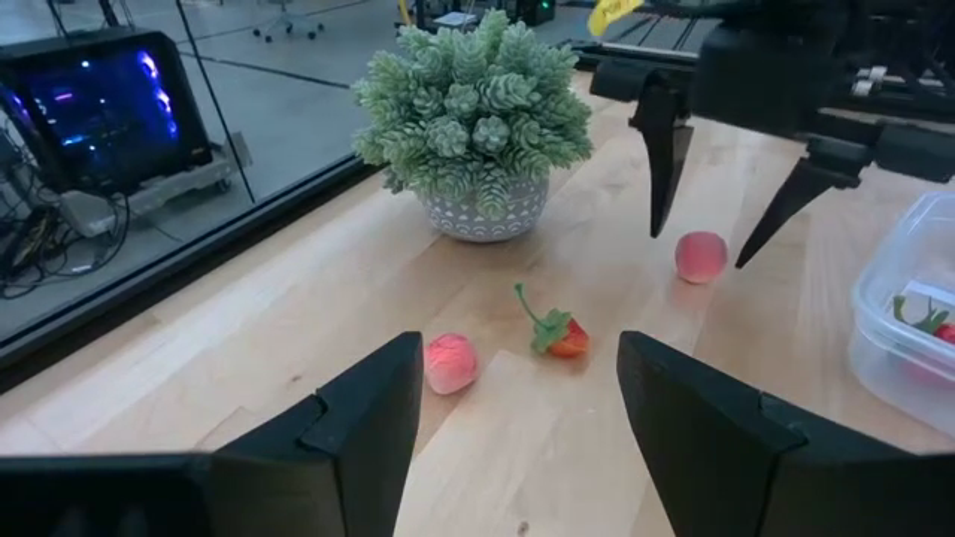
**Consider two statements: the pink-red ball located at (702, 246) is to the right of the spiky green ball plant, and the pink-red ball is to the left of the spiky green ball plant. Which statement holds, the first claim or the second claim?
Options: the first claim | the second claim**
the first claim

**To set a sponge in the opposite half of the image from the pink-red ball, should the robot put it in the right or left half?
Options: right | left**
left

**If the photo is rotated 90 degrees clockwise, which ends up farther right: the pink-red ball or the strawberry located at (561, 340)?
Options: the strawberry | the pink-red ball**
the pink-red ball

